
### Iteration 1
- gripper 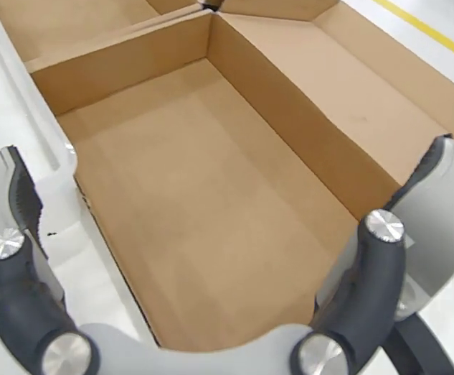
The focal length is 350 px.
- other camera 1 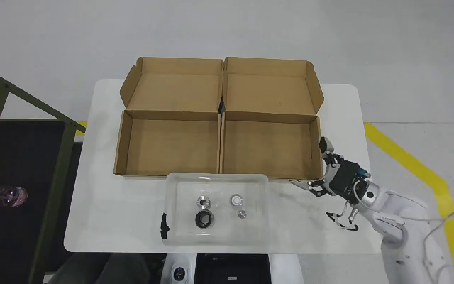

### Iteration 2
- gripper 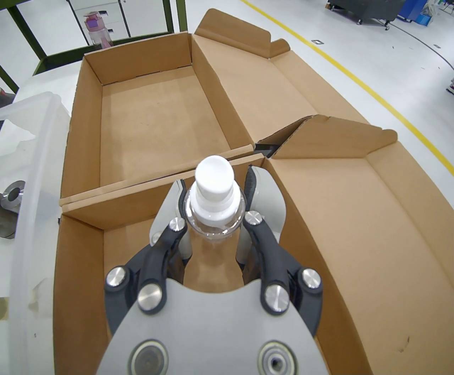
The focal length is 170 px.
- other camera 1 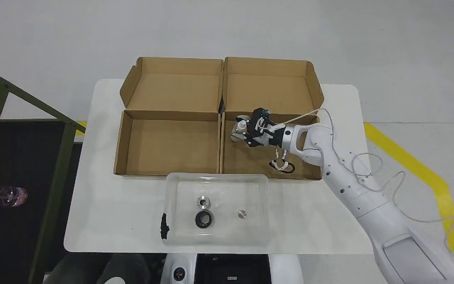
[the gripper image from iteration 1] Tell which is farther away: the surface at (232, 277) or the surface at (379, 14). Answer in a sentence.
The surface at (379, 14) is farther.
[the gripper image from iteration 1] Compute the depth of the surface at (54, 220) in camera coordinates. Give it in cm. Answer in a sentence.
It's 27.7 cm away.
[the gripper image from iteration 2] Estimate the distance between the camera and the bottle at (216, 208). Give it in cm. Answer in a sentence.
Its depth is about 8.9 cm.
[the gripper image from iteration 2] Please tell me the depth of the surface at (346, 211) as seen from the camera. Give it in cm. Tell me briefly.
Approximately 17.8 cm.
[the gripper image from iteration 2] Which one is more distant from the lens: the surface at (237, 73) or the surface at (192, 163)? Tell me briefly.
Farther: the surface at (237, 73)
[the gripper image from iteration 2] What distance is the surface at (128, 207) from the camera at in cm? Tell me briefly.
Around 18.7 cm.
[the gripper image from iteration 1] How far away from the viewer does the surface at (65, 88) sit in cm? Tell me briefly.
About 33.4 cm from the camera.
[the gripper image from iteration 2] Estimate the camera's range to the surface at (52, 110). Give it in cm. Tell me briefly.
Maybe 18.6 cm.
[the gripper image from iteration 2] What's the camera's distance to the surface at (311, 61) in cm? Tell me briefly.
Looks like 156.7 cm.
